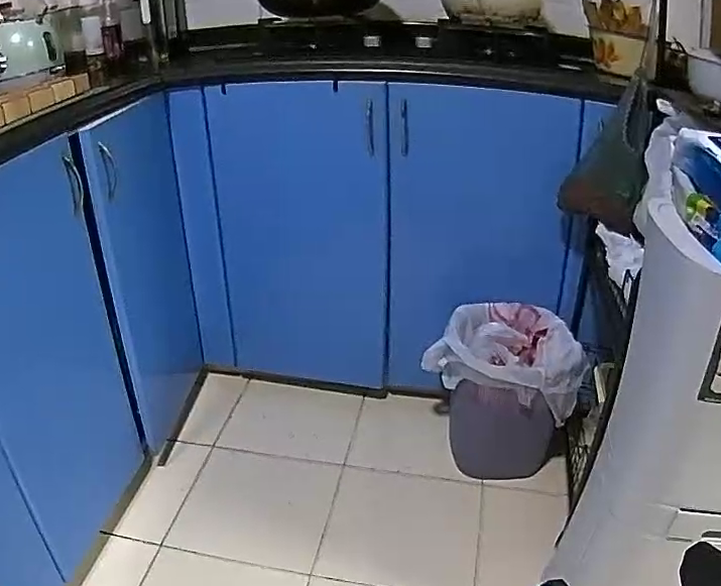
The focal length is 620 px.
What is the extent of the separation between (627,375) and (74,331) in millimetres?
842

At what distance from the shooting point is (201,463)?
50.23 inches

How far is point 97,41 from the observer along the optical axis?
54.57 inches

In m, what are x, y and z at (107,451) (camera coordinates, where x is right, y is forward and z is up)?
(-0.471, 1.066, -0.286)

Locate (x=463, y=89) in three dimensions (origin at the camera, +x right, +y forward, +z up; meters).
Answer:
(0.201, 1.134, 0.390)

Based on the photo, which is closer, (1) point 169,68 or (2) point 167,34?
(1) point 169,68

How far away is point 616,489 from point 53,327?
867 mm

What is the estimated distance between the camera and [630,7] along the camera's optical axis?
1.285 metres

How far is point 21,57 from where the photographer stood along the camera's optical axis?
115.3 centimetres

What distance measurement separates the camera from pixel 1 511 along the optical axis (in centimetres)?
75.5

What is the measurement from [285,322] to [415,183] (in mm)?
454

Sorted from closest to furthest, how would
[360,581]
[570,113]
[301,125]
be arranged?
[360,581]
[570,113]
[301,125]

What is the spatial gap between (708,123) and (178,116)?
0.990 metres

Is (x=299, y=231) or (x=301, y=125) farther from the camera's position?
(x=299, y=231)

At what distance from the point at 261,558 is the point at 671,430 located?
0.757 m

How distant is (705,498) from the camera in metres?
0.681

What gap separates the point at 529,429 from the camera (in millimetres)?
1182

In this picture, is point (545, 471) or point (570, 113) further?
point (545, 471)

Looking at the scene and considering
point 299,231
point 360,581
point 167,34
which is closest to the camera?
point 360,581

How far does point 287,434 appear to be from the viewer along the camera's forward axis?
1.372 metres

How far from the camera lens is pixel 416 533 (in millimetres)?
1127

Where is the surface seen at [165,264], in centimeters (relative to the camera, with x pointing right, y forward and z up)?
(-40.7, 127.8, 6.8)

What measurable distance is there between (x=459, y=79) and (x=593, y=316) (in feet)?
1.851
